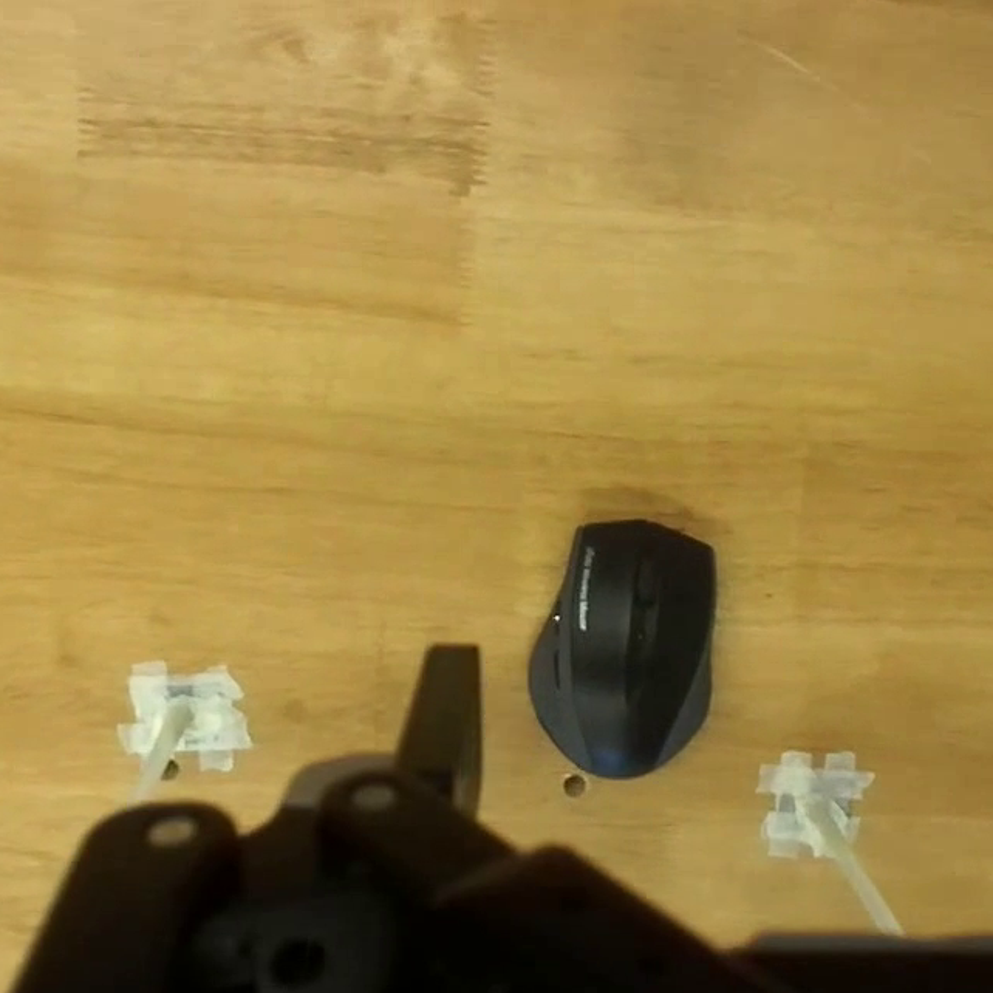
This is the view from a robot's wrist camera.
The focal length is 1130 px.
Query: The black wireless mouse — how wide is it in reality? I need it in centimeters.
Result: I'd put it at 6.5 centimeters.
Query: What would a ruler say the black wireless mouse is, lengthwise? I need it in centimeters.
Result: Best guess, 10.0 centimeters.
